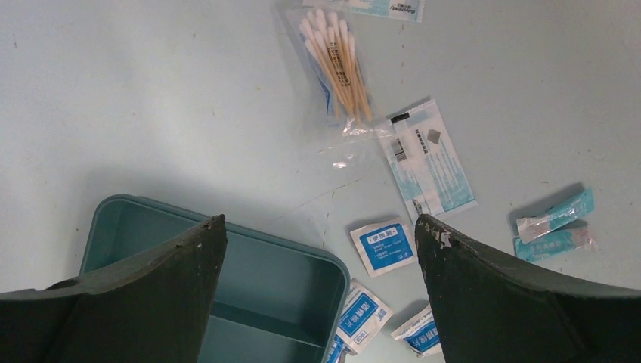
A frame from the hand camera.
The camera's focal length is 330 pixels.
If a person nudged the teal divided tray seen at (283, 283) into line with the gripper, toward which side of the image would they nudge it? Right.
The location of the teal divided tray seen at (283, 283): how do I move the plastic-wrapped white packet seen at (366, 315) there, using the camera's left/right, up/down and forward/back? Answer in inches. 2.9in to the left / 1.2in up / 0.1in back.
